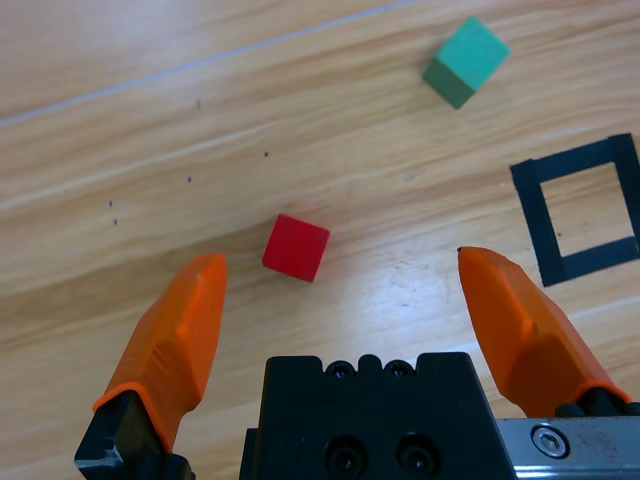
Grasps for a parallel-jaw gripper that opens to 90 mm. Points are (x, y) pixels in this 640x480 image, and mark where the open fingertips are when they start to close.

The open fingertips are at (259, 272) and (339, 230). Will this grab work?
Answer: Yes

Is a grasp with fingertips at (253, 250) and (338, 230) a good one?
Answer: Yes

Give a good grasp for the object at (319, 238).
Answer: [[260, 235], [335, 261]]

